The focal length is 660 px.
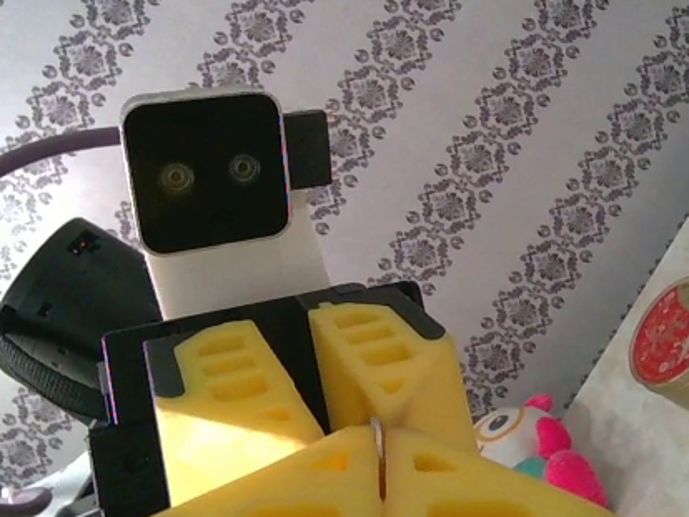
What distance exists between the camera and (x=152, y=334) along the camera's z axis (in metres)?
0.174

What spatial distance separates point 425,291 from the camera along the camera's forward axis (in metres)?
0.723

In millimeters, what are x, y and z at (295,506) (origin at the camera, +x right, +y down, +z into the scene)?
(-5, 27, 73)

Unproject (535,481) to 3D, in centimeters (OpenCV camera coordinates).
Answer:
(2.2, 2.6, 7.6)

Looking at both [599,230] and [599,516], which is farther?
[599,230]

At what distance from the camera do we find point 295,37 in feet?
2.212

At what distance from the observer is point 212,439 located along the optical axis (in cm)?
11.7

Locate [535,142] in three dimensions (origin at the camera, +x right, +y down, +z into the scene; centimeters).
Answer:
(20.6, -12.6, 69.4)

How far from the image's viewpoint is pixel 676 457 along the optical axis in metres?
0.489

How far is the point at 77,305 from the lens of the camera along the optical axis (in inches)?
9.58

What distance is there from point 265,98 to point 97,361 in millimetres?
125

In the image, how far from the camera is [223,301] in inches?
7.84

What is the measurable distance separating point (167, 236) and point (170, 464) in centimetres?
8.0

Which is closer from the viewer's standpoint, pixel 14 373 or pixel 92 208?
pixel 14 373

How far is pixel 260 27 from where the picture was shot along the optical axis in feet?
2.205

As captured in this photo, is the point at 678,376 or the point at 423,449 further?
the point at 678,376

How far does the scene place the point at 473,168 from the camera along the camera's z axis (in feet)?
2.294

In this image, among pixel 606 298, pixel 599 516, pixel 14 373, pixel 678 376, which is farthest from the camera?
pixel 606 298

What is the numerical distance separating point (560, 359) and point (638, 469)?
0.219m

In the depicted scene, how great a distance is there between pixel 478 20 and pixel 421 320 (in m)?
0.595

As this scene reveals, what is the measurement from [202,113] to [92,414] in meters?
0.152

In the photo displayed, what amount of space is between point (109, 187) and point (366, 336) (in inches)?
24.17

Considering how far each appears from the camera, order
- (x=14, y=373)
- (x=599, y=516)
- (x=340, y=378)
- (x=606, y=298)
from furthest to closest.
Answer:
(x=606, y=298), (x=14, y=373), (x=340, y=378), (x=599, y=516)
